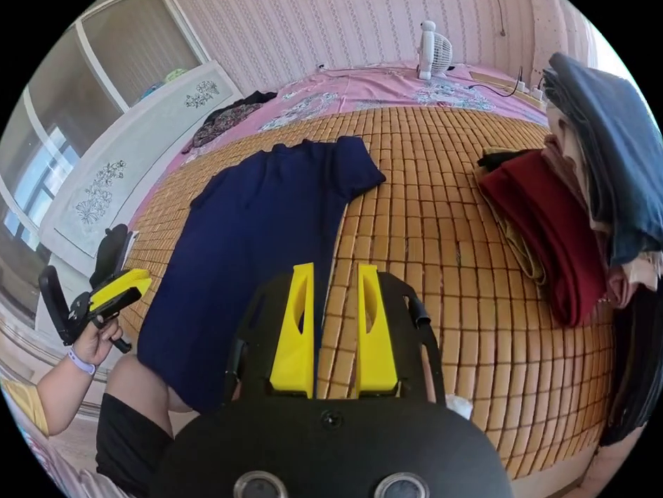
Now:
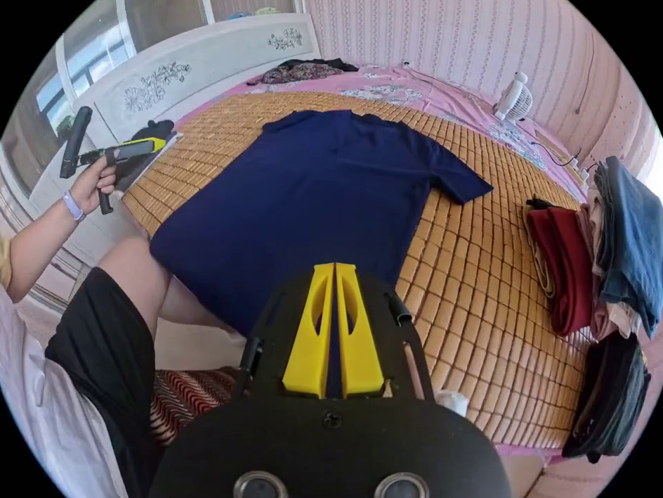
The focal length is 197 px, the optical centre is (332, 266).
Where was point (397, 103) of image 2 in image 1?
[311, 117]
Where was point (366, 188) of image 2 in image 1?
[277, 244]
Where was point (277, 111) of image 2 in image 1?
[204, 179]
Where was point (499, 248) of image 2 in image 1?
[451, 250]
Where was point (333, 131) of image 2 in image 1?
[246, 186]
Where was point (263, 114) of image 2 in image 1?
[193, 187]
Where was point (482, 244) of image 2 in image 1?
[425, 256]
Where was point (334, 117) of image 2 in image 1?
[248, 165]
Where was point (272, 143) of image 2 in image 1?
[200, 220]
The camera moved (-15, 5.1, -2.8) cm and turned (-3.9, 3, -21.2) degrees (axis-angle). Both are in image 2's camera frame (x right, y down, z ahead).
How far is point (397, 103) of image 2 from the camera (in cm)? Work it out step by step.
Same point in image 1: (311, 117)
Lens distortion: too large to triangulate
Estimated depth ~ 59.3 cm
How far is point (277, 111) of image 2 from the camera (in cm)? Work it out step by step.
Same point in image 1: (204, 179)
Lens distortion: too large to triangulate
Estimated depth ~ 57.5 cm
